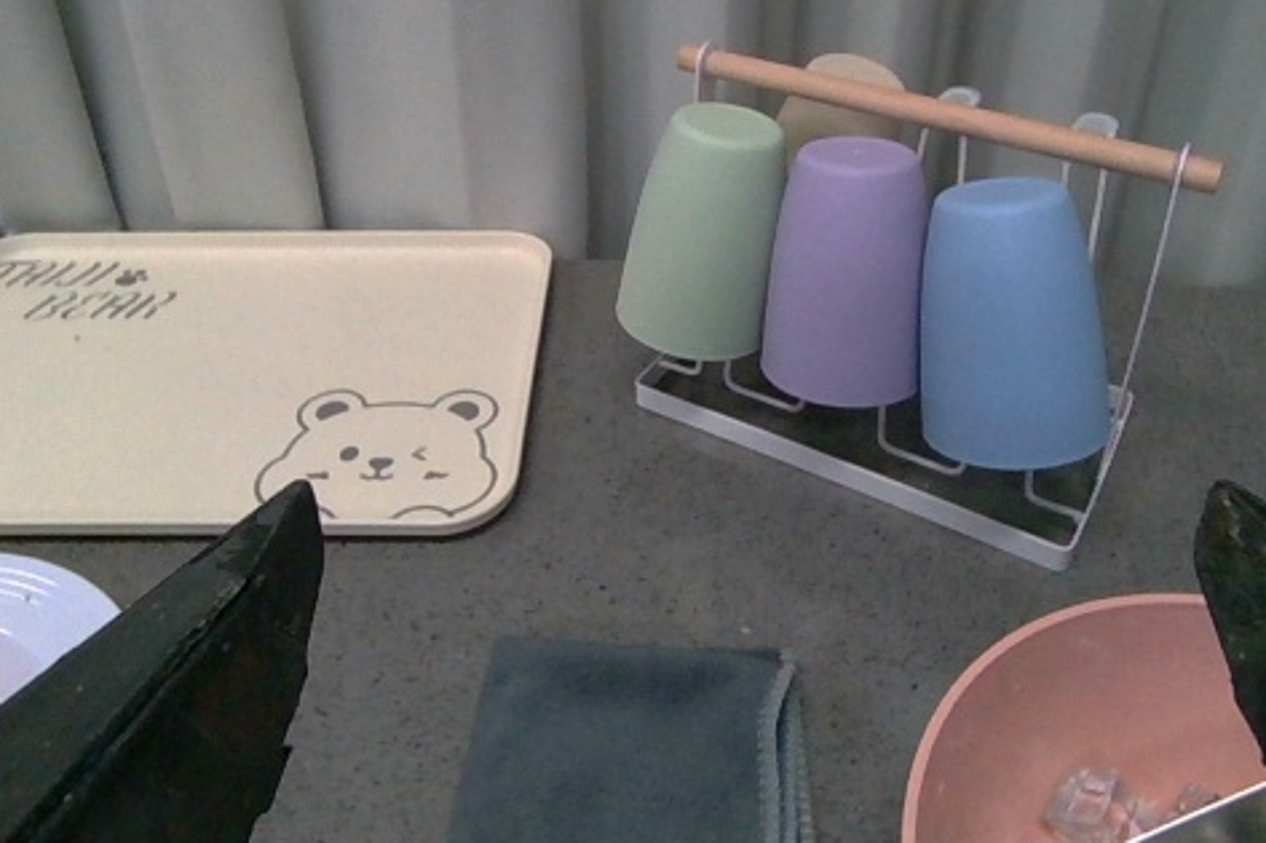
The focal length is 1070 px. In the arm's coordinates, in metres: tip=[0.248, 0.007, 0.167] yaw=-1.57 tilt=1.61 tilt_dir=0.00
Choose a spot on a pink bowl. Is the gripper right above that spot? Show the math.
Pink bowl: at (1112, 683)
Spot straight below the gripper: below the picture
Offset right in the picture ≈ 0.133 m
Offset up in the picture ≈ 0.156 m
Picture right, in the arm's axes = (cos(yaw), sin(yaw)) = (cos(-1.57), sin(-1.57)) = (0.001, -1.000)
Picture up, in the arm's axes = (-sin(yaw), cos(yaw)) = (1.000, 0.001)
Move = offset right * picture right + offset up * picture up = 0.133 * (0.001, -1.000) + 0.156 * (1.000, 0.001) = (0.156, -0.133) m
Target = tip + move = (0.248, 0.007) + (0.156, -0.133) = (0.404, -0.126) m
Distance to move = sqrt(0.156^2 + (-0.133)^2) = 0.205 m
Lined up (within 0.02 m)? 0.205 >= 0.02, so no
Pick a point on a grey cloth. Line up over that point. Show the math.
Grey cloth: at (635, 772)
Spot straight below the gripper: below the picture
Offset right in the picture ≈ -0.019 m
Offset up in the picture ≈ 0.171 m
Picture right, in the arm's axes = (cos(yaw), sin(yaw)) = (cos(-1.57), sin(-1.57)) = (0.001, -1.000)
Picture up, in the arm's axes = (-sin(yaw), cos(yaw)) = (1.000, 0.001)
Move = offset right * picture right + offset up * picture up = -0.019 * (0.001, -1.000) + 0.171 * (1.000, 0.001) = (0.171, 0.019) m
Target = tip + move = (0.248, 0.007) + (0.171, 0.019) = (0.419, 0.026) m
Distance to move = sqrt(0.171^2 + 0.019^2) = 0.172 m
Lined up already (within 0.02 m)? 0.172 >= 0.02, so no
